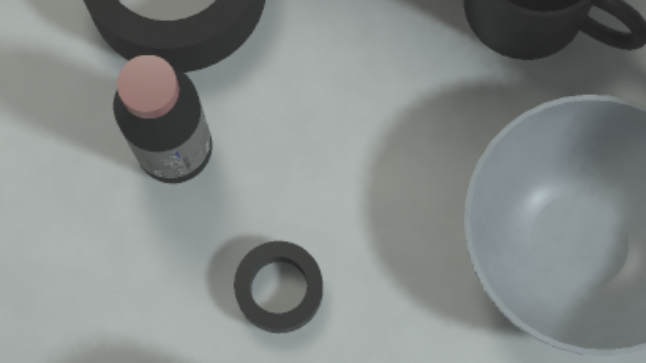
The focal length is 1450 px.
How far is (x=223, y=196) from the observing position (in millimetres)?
847

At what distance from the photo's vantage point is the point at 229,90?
33.90 inches

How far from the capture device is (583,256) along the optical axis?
32.83 inches

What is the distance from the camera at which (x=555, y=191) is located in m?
0.841

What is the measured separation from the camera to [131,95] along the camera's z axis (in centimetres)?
72.6

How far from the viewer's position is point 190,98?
2.483 feet

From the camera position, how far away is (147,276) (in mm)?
837
